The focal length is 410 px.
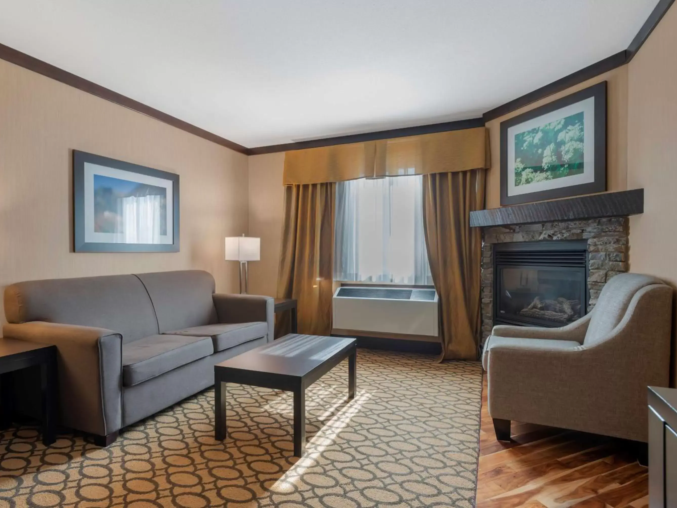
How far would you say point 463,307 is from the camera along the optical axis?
412 cm

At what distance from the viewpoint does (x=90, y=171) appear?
3170 millimetres

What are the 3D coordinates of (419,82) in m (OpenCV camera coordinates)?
(0.65, -1.38, 3.31)

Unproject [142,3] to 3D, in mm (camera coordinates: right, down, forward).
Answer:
(-1076, -1368, 2209)

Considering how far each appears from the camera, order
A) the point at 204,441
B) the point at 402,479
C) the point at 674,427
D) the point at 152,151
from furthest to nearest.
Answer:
the point at 152,151, the point at 204,441, the point at 402,479, the point at 674,427

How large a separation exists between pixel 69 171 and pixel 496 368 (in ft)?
10.7

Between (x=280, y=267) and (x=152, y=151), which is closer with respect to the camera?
(x=152, y=151)

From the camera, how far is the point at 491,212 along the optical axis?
12.2ft

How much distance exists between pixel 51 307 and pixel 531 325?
375 cm

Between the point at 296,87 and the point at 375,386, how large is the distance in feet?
8.30

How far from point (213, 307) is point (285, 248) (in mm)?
1249

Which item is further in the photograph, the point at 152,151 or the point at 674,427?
the point at 152,151

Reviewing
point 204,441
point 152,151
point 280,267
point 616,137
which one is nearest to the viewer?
point 204,441

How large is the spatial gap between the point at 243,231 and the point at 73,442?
10.3ft

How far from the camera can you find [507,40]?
8.84 feet

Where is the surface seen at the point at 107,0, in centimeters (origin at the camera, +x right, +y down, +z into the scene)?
(-124, -136, 216)

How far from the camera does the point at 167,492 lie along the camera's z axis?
181cm

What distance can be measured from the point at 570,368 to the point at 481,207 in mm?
2155

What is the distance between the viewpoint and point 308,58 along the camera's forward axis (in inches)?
113

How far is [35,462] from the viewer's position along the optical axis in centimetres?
206

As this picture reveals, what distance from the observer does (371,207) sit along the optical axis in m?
4.63

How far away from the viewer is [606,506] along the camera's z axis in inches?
69.5
